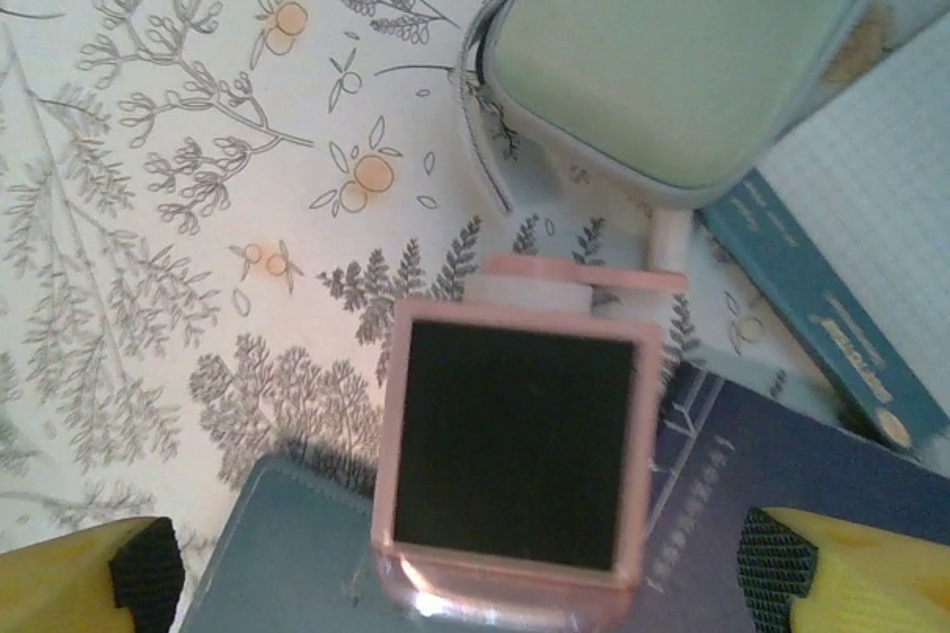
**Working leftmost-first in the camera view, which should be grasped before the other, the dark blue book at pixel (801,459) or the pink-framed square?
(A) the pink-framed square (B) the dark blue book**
A

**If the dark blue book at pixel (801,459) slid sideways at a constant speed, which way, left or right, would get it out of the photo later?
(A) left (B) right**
A

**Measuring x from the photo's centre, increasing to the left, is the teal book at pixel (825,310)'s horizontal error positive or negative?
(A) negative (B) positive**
A

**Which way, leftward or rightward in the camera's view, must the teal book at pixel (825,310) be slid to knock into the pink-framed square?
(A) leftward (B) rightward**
A

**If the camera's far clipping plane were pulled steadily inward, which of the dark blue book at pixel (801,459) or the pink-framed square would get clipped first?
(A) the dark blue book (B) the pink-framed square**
A

